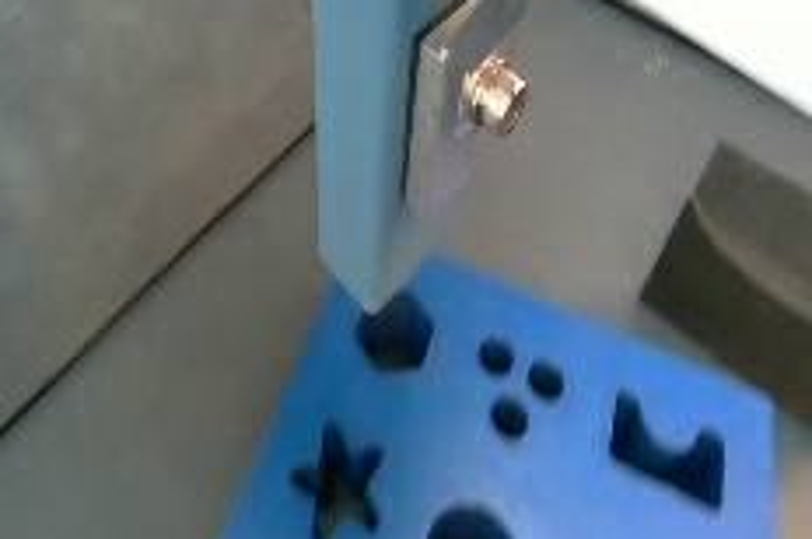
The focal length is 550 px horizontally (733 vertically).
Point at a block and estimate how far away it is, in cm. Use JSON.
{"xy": [467, 484], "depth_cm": 25.7}
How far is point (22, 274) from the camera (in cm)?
32.9
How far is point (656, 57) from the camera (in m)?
0.484
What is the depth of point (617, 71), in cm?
47.7
